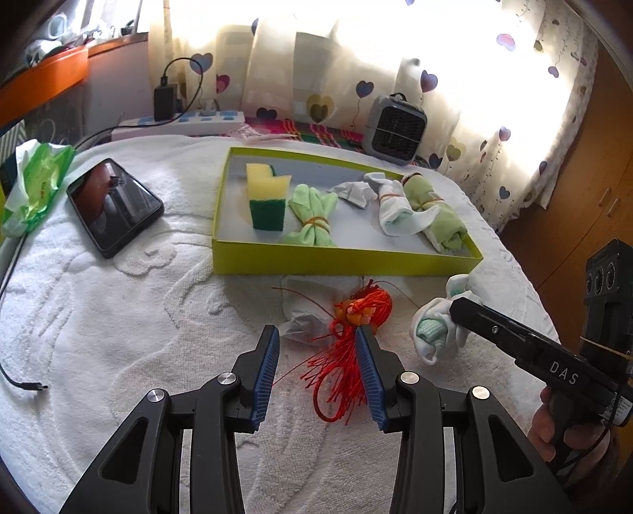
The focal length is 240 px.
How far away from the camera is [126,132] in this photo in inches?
10.66

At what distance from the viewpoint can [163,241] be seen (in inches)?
6.96

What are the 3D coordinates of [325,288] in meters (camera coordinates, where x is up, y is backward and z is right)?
(-0.015, -0.187, 0.007)

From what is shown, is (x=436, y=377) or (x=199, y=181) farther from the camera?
(x=199, y=181)

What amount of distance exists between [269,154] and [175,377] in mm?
235

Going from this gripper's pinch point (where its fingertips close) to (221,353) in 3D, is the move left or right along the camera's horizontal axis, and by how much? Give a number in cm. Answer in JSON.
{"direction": "left", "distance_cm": 5.9}

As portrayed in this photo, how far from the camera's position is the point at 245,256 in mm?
160

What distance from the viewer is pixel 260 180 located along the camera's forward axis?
0.603ft

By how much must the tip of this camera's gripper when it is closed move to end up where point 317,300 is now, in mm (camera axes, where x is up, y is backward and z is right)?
(12, -44, 2)

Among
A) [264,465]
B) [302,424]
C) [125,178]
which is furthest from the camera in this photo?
[125,178]

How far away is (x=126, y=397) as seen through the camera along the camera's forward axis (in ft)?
0.323

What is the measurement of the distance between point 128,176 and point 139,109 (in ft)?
1.035

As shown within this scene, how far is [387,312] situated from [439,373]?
0.237ft

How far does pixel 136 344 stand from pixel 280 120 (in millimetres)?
502

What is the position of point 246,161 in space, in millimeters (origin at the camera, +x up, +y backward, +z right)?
(120, -244, -76)

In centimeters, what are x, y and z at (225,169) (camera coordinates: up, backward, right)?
(9.3, -20.4, -8.4)

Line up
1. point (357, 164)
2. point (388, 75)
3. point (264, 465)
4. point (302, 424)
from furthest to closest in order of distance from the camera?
1. point (388, 75)
2. point (357, 164)
3. point (302, 424)
4. point (264, 465)

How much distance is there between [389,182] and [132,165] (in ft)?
1.090

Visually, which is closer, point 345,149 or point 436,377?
point 436,377

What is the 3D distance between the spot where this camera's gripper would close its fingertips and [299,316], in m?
0.028

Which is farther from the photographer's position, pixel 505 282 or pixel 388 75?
pixel 388 75

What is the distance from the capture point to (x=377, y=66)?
1.219 ft

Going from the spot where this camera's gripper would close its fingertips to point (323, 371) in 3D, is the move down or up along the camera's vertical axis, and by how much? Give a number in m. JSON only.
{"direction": "down", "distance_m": 0.026}

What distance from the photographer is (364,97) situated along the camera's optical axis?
43.5 centimetres

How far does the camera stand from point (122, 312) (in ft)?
0.430

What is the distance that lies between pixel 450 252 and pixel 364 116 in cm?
40.4

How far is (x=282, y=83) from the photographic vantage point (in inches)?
14.86
